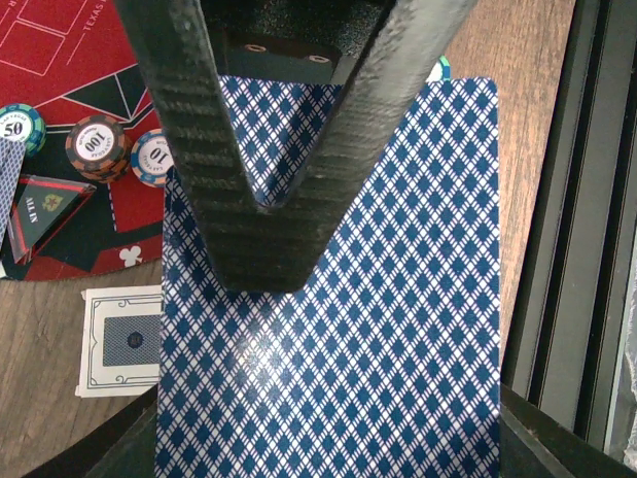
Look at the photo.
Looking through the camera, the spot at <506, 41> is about 11.5 in away.
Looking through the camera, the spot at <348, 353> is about 2.8 in away.
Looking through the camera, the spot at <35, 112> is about 11.3 in away.
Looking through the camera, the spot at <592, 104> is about 10.8 in away.
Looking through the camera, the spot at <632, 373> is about 9.2 in away.
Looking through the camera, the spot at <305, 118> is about 3.0 in away.
